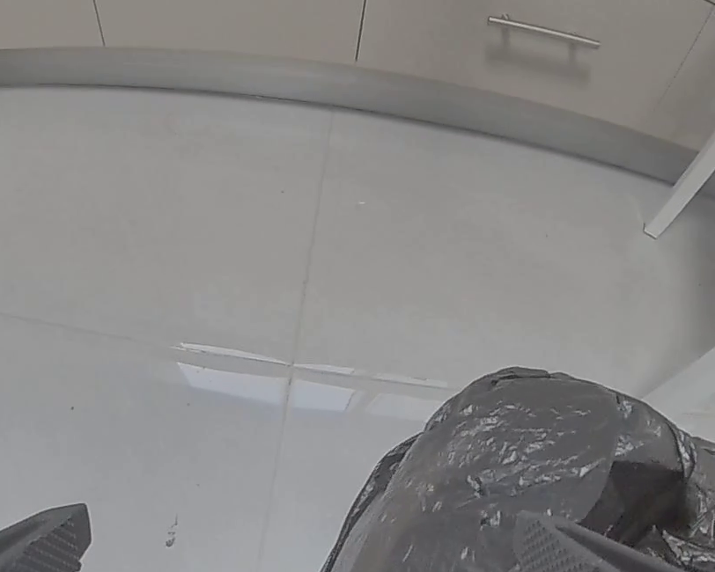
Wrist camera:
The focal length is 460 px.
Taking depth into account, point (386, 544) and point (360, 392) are 11.9 inches apart.
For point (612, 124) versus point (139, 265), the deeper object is point (612, 124).
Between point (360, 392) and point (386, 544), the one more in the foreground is point (386, 544).
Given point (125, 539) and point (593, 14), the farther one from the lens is point (593, 14).
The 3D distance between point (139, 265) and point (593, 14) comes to 25.7 inches.
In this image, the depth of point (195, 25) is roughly 21.7 inches.
